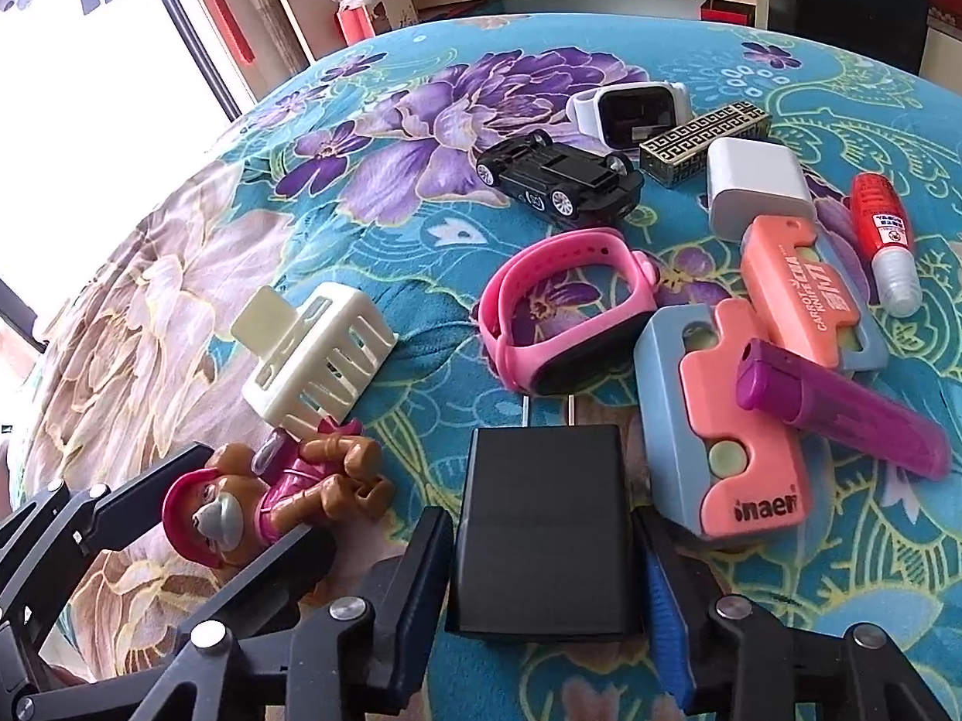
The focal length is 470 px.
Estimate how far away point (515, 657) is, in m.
0.110
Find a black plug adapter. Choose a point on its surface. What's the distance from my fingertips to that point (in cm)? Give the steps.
Where the fingertips would meet: pixel (538, 527), depth ≈ 12.9 cm
Black plug adapter: pixel (542, 548), depth ≈ 9.8 cm
Forward = object depth − fingertip depth = 9.8 − 12.9 = -3.1 cm
Right of the fingertips ≈ 0.1 cm
Down from the fingertips ≈ -0.4 cm
Distance = √(forward² + right² + down²) = √((-3.1)² + 0.1² + (-0.4)²) = 3.1 cm
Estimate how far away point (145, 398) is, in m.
0.186
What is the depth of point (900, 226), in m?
0.141
